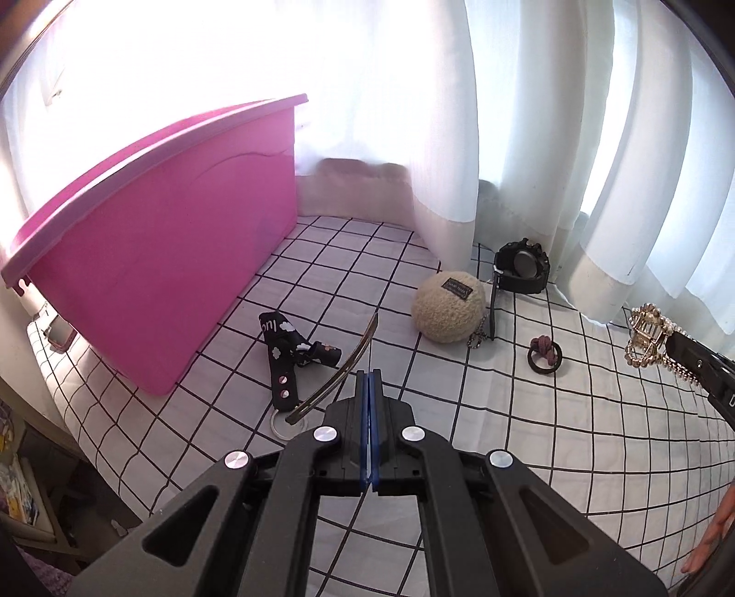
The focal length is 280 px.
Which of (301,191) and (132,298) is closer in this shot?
(132,298)

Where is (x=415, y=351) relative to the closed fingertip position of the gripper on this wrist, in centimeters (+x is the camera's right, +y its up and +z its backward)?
(4.1, -0.4, -11.1)

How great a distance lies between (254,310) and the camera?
27.3cm

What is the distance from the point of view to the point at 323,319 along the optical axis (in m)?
0.265

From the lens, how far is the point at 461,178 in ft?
0.758

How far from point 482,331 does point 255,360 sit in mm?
211

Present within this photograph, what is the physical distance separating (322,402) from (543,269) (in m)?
0.257

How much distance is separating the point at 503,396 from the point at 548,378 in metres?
0.055

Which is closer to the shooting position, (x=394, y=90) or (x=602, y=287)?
(x=602, y=287)

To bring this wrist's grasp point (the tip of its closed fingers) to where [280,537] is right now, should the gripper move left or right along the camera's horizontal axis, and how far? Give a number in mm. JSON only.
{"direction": "left", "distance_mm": 17}

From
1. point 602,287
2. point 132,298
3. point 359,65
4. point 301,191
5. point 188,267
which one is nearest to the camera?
point 132,298

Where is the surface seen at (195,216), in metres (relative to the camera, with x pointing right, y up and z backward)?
(-0.134, 0.070, -0.181)

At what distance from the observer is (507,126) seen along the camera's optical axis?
24.3cm

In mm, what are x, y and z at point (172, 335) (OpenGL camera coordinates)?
(-163, -24, -194)

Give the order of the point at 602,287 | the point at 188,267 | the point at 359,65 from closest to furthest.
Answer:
the point at 188,267, the point at 602,287, the point at 359,65

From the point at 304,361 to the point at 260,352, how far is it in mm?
48

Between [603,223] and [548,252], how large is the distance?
0.082 m

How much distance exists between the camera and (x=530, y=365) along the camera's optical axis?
0.745 ft

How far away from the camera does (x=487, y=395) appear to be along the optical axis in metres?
0.210

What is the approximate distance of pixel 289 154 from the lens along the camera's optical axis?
0.950 ft

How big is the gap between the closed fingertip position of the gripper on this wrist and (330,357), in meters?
0.087

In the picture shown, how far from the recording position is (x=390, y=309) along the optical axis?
274mm

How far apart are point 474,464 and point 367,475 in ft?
0.103

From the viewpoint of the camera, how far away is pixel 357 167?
350 mm

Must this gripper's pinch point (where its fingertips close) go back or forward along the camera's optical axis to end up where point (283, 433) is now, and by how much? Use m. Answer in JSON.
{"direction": "forward", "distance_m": 0.059}

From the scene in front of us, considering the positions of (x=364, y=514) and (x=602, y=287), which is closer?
(x=364, y=514)

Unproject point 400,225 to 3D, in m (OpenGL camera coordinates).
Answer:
(0.045, 0.115, -0.384)
